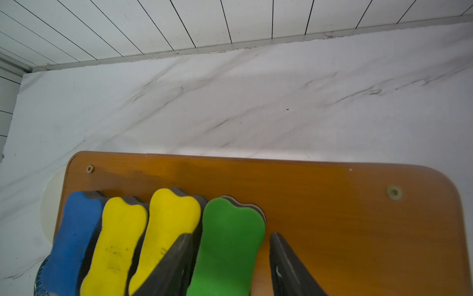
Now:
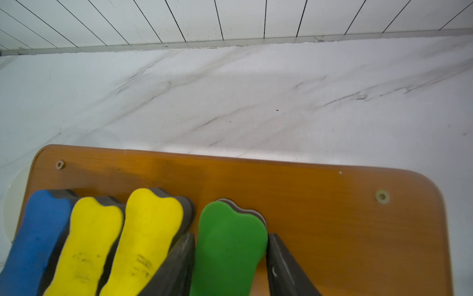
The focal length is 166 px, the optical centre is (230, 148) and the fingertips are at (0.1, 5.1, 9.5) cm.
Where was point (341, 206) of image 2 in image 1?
[351, 202]
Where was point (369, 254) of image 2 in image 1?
[381, 249]
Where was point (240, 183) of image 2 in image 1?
[252, 182]
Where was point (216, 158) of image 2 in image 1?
[228, 159]
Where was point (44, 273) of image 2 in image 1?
[82, 264]
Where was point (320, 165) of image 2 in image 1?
[329, 163]
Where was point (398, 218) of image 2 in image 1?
[411, 214]
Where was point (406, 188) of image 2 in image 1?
[419, 184]
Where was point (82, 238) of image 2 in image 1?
[113, 233]
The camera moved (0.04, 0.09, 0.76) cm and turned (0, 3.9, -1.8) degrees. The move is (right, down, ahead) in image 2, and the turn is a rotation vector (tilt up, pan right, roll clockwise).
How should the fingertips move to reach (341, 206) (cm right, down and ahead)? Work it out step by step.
In image 1: (351, 202)
Lens distortion: small
With the camera's turn undone = (351, 202) rotated by (0, -3.9, 1.8) degrees = (333, 203)
Shift in x = 333 - 341 = -8 px, too small to triangulate
Depth ≈ 10.2 cm
Right of the camera ≈ 6.9 cm
Down from the camera ≈ 3.3 cm
From the fingertips = (right, down, depth) - fingertips = (6.9, 3.3, 10.2) - (0.1, 5.1, 9.5) = (6.8, -1.8, 0.7) cm
Would closing now pinch that exact spot? no
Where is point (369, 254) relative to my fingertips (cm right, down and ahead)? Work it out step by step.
In image 1: (381, 249)
Lens distortion: small
With the camera's turn undone = (381, 249) rotated by (0, -3.9, 1.8) degrees = (359, 248)
Shift in x = 359 - 369 = -10 px
Pixels from centre = 359 - 230 = 129 px
Depth = (focal length * move right - pixels from centre * move ahead) / shift = (166 * 0.04 - 129 * 0.76) / (-10) = (6.64 - 98.04) / (-10) = -91.4 / (-10) = 9.1 cm
Right of the camera ≈ 7.7 cm
Down from the camera ≈ 5.5 cm
From the fingertips = (right, down, depth) - fingertips = (7.7, 5.5, 9.1) - (0.1, 5.1, 9.5) = (7.6, 0.4, -0.4) cm
Would closing now pinch that exact spot? no
